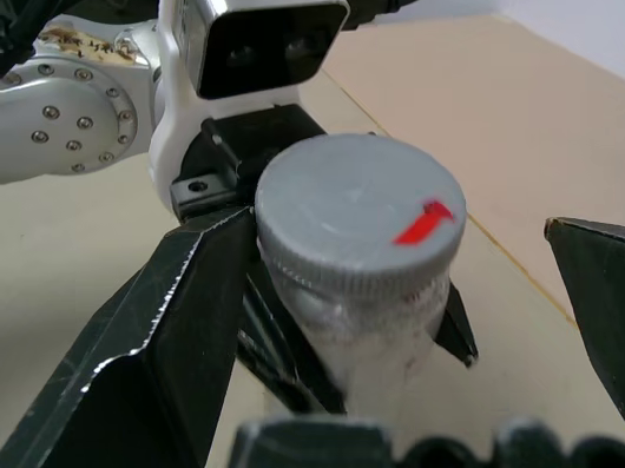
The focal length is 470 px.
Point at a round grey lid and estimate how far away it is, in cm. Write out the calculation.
Position in the image: (362, 215)
Endpoints: (256, 216), (465, 216)
Size in pixels = 465 − 256 = 209 px
Actual size ≈ 4.4 cm
Depth = focal length × actual size / size in pixels = 470 × 4.4 / 209 = 9.9 cm
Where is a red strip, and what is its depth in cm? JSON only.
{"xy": [418, 232], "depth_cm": 9.4}
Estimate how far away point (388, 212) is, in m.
0.098
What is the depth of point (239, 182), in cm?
13.5
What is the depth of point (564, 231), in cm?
9.4
